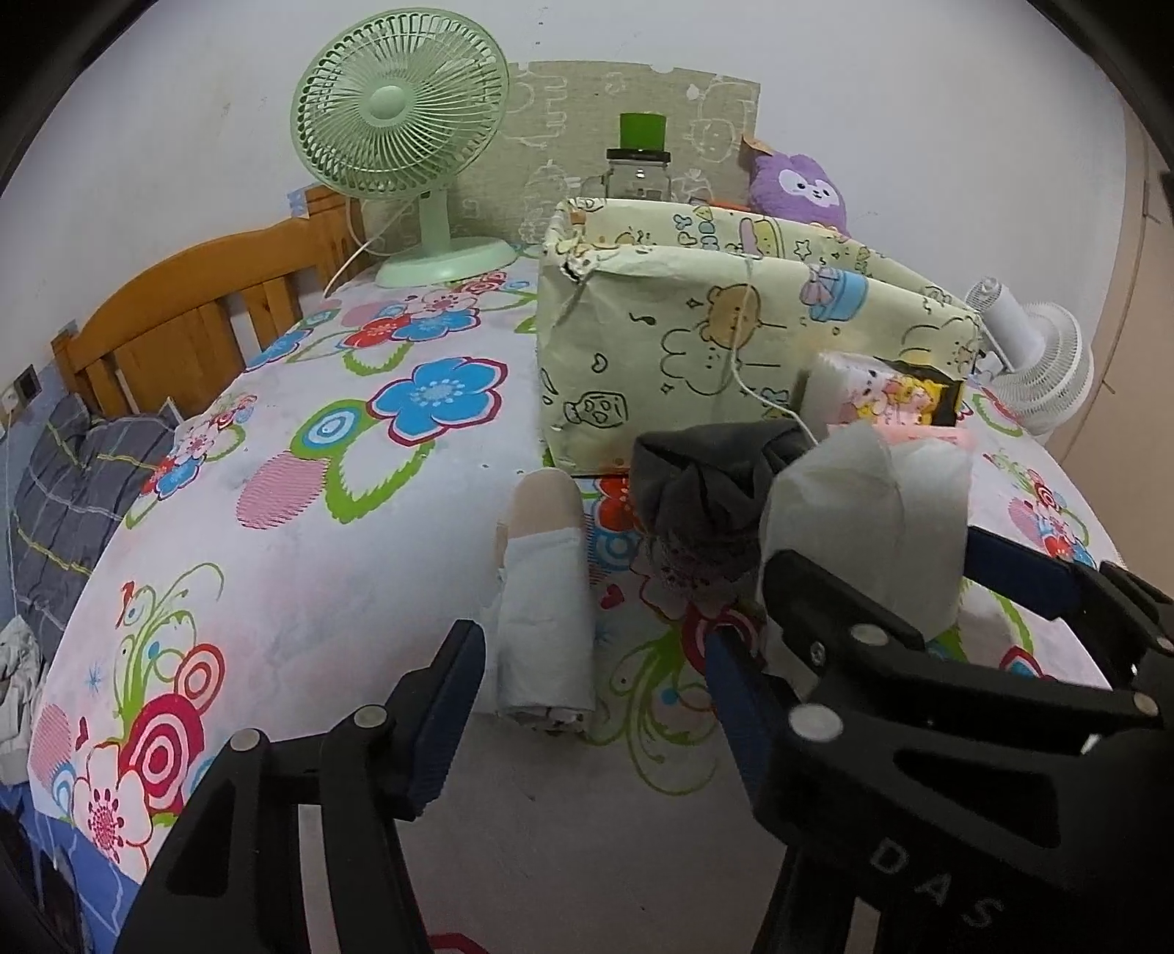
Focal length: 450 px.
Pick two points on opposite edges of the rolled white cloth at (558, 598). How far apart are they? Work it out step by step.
Actual size ≈ 2.9 cm
Edges: (499, 593), (593, 602)
Size in the image = √((593 − 499)² + (602 − 593)²) = 94 px
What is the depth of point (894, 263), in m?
0.186
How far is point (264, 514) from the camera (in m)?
0.178
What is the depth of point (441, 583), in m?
0.155
